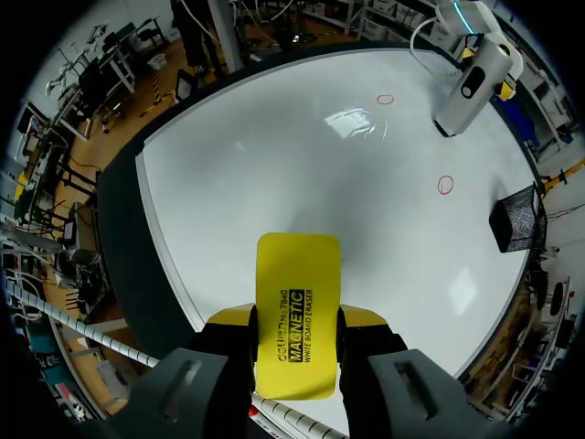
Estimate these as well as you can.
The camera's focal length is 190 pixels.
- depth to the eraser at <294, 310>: 0.093m
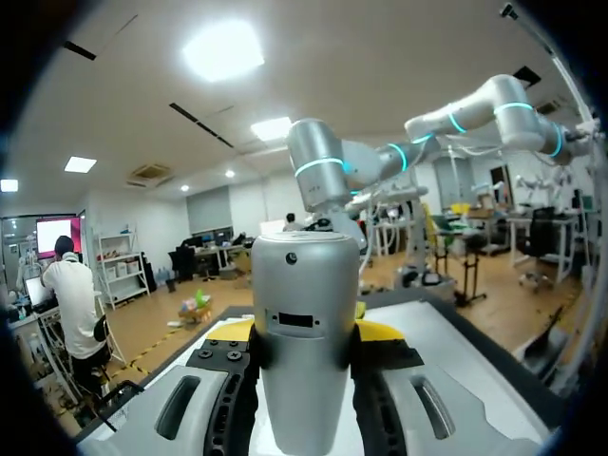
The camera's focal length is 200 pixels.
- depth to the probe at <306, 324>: 0.074m
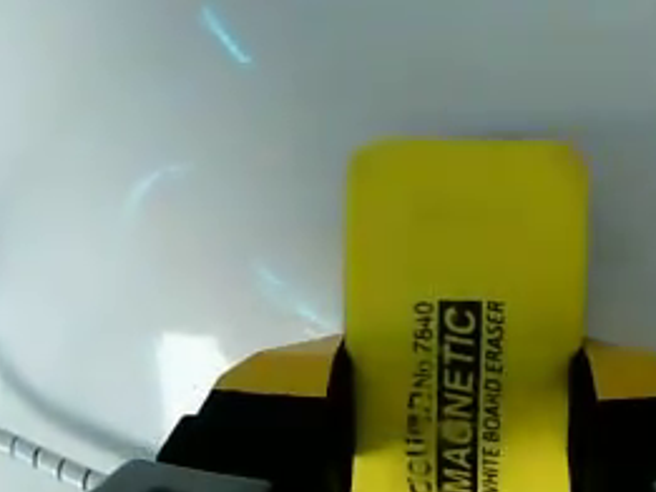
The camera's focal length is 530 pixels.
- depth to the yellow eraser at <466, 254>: 0.094m
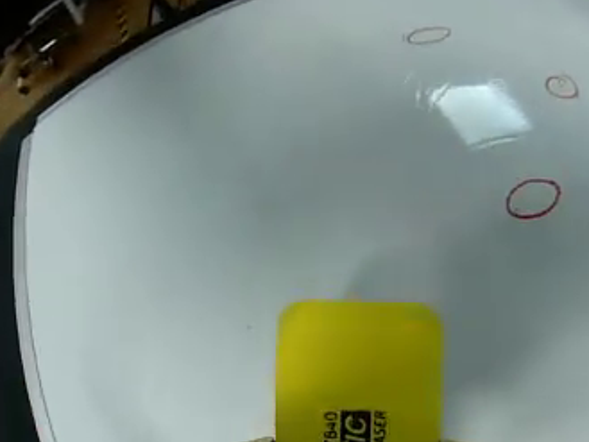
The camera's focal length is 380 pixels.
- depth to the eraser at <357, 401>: 0.089m
